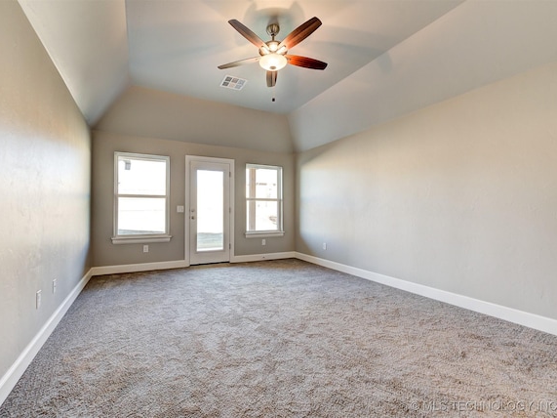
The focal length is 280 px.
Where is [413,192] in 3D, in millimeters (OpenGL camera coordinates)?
(1821, 217, -3803)

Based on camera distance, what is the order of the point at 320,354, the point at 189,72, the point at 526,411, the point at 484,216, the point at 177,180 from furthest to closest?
the point at 177,180
the point at 189,72
the point at 484,216
the point at 320,354
the point at 526,411

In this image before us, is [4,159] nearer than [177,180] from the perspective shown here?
Yes

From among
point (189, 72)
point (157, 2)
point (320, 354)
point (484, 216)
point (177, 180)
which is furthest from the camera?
point (177, 180)

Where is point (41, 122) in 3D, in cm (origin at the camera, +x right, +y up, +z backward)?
(-181, 66, -213)

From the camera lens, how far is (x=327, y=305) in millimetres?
3233

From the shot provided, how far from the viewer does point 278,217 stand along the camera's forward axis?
6297mm

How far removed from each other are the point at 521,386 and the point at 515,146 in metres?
2.17

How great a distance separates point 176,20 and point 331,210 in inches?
147

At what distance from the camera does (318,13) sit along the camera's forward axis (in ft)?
8.77

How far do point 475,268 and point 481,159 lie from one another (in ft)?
3.90

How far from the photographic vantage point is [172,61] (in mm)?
3497

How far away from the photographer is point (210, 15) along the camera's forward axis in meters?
2.69

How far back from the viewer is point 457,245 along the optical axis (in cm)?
328

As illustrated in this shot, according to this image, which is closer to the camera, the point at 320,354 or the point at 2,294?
the point at 2,294

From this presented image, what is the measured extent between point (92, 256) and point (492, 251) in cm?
551

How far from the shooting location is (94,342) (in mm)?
2291

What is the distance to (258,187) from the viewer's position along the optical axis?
6076mm

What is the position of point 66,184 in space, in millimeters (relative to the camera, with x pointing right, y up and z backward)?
(-2231, 262, -2941)

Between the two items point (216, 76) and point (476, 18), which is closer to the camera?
point (476, 18)

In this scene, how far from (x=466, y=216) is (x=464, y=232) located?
191mm

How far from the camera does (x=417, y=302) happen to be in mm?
3362

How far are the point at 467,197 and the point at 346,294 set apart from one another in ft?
5.97
